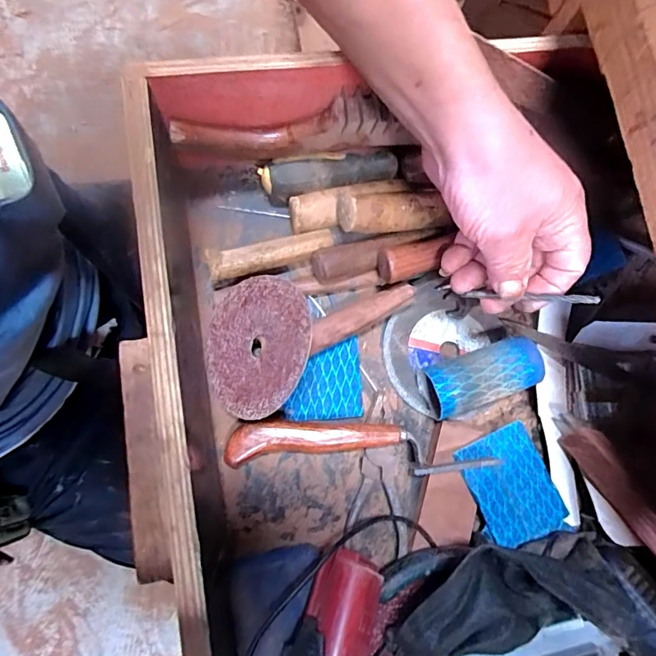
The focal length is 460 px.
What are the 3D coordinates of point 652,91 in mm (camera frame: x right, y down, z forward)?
(173, -126, 246)

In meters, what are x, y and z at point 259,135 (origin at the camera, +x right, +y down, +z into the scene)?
(-0.047, -0.133, 0.320)

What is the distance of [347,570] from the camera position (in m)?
0.27

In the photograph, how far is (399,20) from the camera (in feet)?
0.73

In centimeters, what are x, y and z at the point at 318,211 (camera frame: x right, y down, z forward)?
(-0.7, -8.7, 34.5)

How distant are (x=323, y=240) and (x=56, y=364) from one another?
0.844 feet

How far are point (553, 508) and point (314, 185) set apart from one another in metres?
0.29

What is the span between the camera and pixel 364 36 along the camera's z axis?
0.24 m

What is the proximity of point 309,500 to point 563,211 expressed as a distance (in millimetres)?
248

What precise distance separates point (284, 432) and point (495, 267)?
176 millimetres

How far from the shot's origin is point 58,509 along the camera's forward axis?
18.72 inches

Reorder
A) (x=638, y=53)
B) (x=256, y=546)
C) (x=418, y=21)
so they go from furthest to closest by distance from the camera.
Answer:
(x=256, y=546)
(x=638, y=53)
(x=418, y=21)

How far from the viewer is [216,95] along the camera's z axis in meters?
0.29

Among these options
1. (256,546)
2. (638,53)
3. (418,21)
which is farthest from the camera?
(256,546)

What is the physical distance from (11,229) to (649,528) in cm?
47.5

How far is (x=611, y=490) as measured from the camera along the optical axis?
32.3 centimetres

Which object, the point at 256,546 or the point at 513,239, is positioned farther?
the point at 256,546

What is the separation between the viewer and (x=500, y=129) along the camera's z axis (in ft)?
0.78

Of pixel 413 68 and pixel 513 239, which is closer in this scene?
pixel 413 68

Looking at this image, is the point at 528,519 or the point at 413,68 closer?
the point at 413,68

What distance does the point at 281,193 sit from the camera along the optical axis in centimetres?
35.0

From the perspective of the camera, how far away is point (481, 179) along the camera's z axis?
0.25 m

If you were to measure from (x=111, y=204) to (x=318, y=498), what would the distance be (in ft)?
1.38
